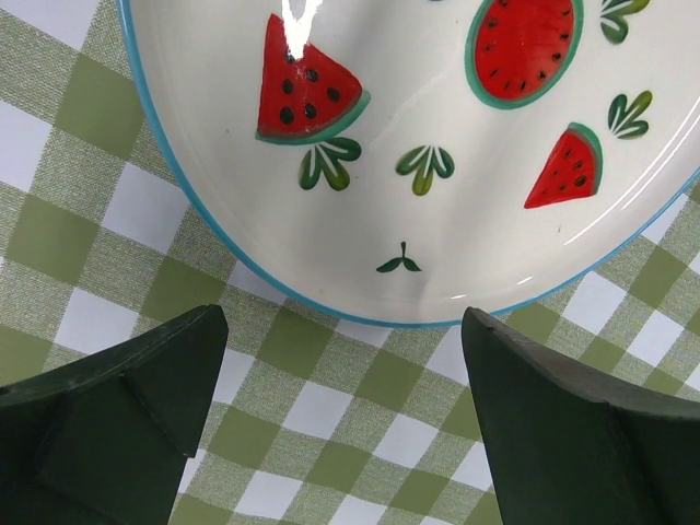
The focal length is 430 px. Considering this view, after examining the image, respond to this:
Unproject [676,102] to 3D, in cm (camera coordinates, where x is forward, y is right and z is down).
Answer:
(16.4, 12.5, -6.4)

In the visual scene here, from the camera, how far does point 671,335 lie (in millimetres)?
214

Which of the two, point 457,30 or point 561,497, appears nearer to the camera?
point 561,497

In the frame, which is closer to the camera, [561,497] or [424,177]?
[561,497]

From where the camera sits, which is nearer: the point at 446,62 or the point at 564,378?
the point at 564,378

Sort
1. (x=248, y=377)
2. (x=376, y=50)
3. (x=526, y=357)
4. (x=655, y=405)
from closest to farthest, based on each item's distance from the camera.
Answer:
(x=655, y=405)
(x=526, y=357)
(x=376, y=50)
(x=248, y=377)

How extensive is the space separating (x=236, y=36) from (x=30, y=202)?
88 mm

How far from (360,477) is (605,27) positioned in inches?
8.33

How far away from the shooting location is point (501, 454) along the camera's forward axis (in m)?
0.11

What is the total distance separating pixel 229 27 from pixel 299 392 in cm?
13.7

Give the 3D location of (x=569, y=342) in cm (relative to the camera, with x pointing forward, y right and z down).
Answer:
(20.2, 10.2, 3.6)

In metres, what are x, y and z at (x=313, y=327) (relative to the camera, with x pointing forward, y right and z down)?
(0.174, -0.017, 0.025)

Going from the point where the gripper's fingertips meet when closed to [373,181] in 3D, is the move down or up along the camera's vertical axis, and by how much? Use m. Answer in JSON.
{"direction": "up", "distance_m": 0.047}

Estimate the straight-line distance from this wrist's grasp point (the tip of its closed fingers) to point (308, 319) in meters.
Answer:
0.03

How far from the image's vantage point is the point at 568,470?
0.239ft

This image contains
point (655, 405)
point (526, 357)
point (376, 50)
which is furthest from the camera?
point (376, 50)

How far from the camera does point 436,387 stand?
0.641 feet

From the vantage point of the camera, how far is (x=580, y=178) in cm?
16.8

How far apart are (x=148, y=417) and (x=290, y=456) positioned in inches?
4.34

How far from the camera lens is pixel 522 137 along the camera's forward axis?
158 mm

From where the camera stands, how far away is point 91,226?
146 mm

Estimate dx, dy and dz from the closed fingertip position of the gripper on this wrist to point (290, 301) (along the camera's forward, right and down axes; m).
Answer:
(0.019, -0.021, -0.003)

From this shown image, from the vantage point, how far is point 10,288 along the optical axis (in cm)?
14.7

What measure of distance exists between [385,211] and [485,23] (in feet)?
0.23

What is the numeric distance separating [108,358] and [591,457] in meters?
0.10

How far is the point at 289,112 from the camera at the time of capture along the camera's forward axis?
0.14m

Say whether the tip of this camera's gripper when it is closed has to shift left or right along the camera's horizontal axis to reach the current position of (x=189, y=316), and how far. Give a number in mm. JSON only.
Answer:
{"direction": "left", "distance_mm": 44}
